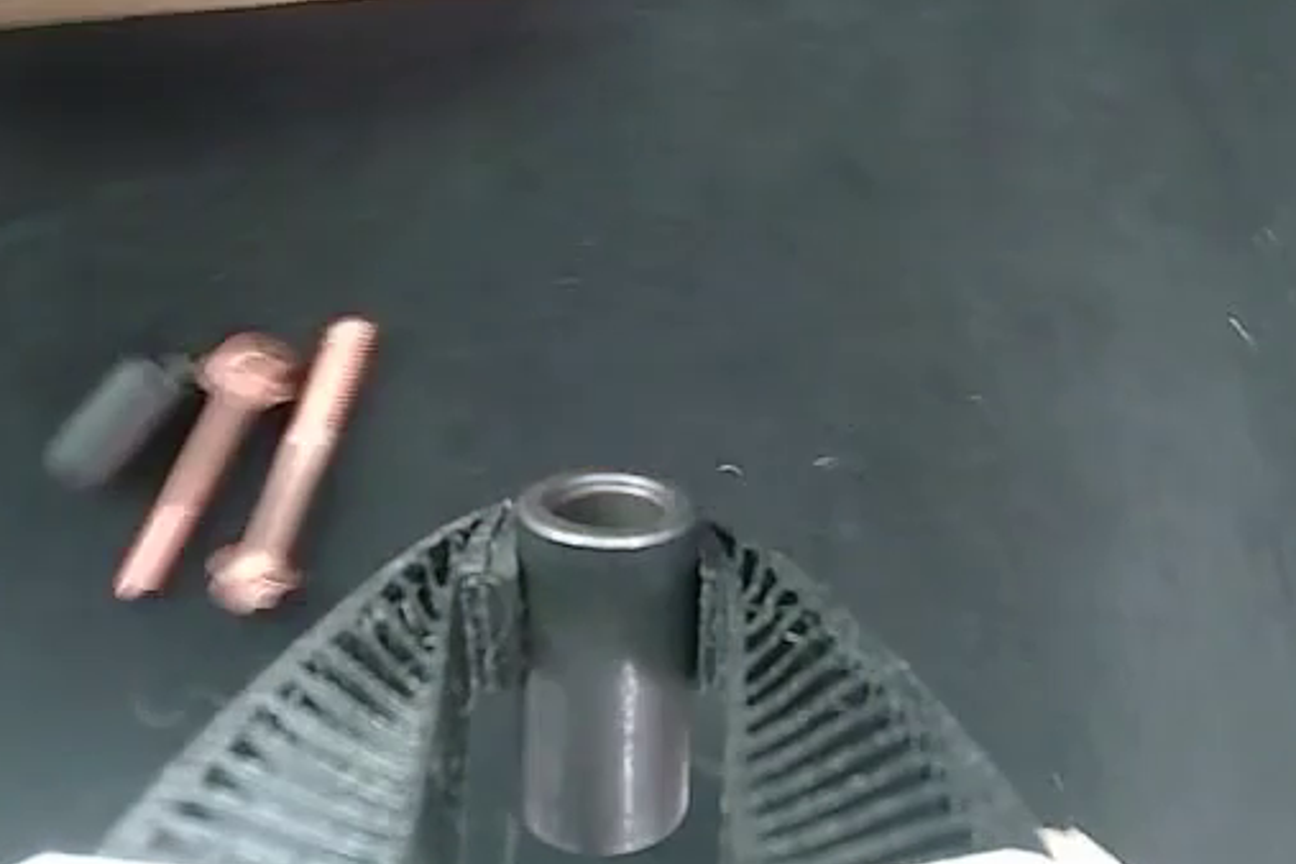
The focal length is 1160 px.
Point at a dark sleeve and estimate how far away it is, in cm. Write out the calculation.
Location: (604, 691)
Opposite edges: (608, 473), (618, 854)
Size in the image = √((618 − 608)² + (854 − 473)²) = 381 px
True size ≈ 4.4 cm
Distance = focal length × true size / size in the image = 1160 × 4.4 / 381 = 13.4 cm
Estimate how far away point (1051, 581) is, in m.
0.267
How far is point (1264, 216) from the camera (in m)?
0.249
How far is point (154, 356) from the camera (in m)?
0.297
